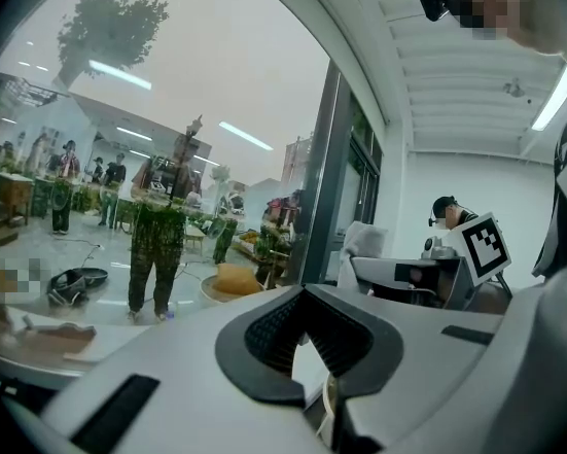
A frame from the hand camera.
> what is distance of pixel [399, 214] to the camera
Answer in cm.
Estimated at 136cm.
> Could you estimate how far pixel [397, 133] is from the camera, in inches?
Estimated at 52in.
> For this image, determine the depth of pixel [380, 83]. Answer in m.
About 0.92m from the camera.
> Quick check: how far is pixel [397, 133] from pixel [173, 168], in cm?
Looks like 210cm.
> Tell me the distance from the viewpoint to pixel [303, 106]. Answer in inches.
Approximately 35in.
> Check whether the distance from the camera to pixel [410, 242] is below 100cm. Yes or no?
no
